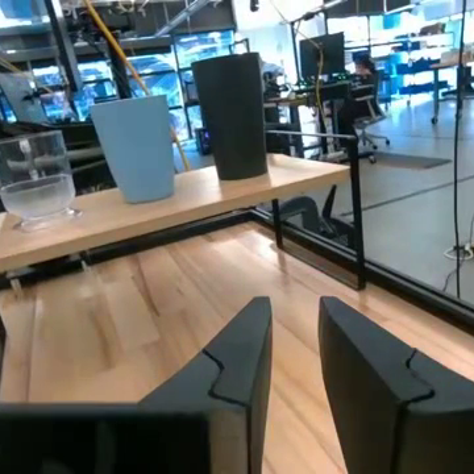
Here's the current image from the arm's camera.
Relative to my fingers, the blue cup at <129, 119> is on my left.
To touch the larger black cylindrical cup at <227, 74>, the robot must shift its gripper 47mm left, 61mm up and 385mm forward.
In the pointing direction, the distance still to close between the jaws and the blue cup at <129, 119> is 329mm.
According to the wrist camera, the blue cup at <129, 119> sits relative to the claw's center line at 20mm up.
